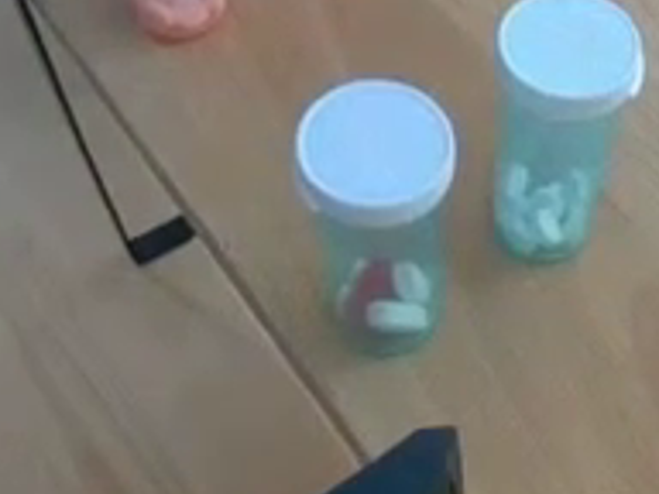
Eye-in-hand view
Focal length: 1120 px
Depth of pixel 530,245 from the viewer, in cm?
24.3 cm
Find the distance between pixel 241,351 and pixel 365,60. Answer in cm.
15.6 cm
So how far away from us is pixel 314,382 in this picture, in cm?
23.8 cm
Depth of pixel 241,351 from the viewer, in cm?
40.9 cm
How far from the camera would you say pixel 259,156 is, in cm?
26.7 cm
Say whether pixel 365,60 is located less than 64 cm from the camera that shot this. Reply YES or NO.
YES
